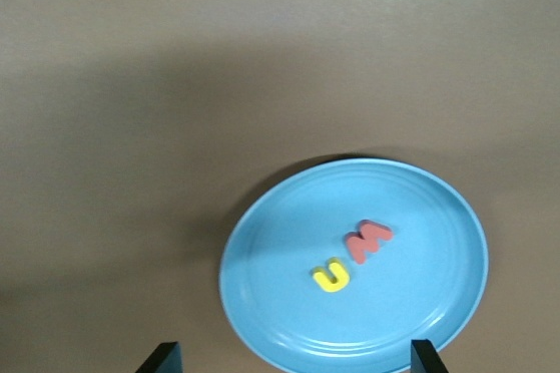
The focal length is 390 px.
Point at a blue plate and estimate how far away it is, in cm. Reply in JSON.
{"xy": [417, 286], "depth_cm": 31.4}
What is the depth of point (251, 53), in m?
0.238
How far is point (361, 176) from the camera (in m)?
0.270
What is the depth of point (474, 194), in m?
0.290
